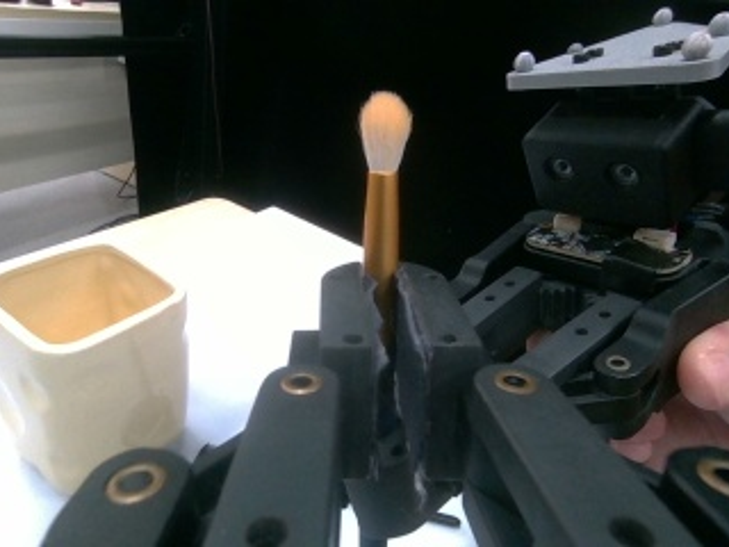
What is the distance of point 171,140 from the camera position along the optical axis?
1.28m

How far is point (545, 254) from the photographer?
0.17 m

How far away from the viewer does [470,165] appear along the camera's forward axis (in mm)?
939

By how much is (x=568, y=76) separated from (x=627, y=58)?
0.64 inches

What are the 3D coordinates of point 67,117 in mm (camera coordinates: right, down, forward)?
(-899, -472, 1433)

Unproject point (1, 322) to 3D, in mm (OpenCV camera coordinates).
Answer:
(-162, 22, 209)

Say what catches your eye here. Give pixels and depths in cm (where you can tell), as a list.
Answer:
- makeup brush [379, 224]
- cup [83, 352]: 20.6 cm

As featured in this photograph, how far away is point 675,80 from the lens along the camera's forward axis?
14.1 cm

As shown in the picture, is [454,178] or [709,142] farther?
[454,178]

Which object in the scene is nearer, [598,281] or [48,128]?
[598,281]

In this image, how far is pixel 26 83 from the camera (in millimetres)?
1299

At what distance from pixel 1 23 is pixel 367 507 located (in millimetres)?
1297

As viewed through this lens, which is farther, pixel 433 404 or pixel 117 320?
pixel 117 320

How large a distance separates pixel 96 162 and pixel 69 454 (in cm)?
159.7

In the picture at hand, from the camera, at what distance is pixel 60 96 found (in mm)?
1393

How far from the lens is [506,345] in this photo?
0.541 ft

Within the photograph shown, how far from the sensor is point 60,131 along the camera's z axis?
143.0cm

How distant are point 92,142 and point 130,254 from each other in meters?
1.52
